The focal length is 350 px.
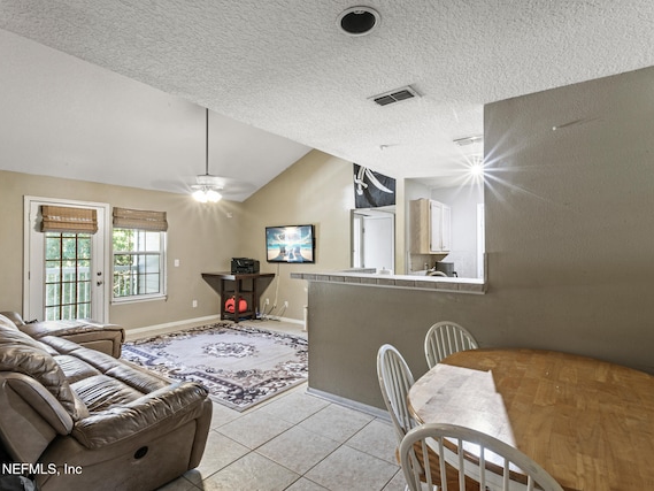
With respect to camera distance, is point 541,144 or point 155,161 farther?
point 155,161

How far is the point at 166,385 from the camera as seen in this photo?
227 cm

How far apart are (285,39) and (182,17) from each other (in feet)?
1.43

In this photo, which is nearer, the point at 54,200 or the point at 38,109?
the point at 38,109

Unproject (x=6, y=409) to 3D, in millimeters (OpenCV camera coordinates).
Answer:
(-1309, 671, 1416)

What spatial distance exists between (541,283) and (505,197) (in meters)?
0.57

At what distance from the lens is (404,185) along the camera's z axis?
474cm

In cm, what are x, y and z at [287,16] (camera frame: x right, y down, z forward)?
(-16, -93, 143)

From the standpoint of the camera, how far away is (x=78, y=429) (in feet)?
5.15

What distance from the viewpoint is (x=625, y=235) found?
1.89 m

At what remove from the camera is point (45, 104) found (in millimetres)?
3658

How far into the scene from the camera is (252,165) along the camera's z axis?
19.9 feet

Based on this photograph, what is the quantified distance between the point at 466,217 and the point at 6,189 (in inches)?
249

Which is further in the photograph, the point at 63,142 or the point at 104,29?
the point at 63,142

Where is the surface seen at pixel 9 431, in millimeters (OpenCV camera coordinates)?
(-1308, 768, 1431)

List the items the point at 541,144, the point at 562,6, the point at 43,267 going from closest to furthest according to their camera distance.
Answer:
the point at 562,6 < the point at 541,144 < the point at 43,267

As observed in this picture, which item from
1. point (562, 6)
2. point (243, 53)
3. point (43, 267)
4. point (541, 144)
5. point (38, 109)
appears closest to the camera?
point (562, 6)

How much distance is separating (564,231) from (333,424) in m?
2.03

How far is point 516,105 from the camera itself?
7.26 ft

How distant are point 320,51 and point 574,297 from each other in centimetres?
193

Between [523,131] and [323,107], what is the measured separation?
1276mm

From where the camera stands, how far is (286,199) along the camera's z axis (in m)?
6.55

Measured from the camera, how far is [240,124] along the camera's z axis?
499cm
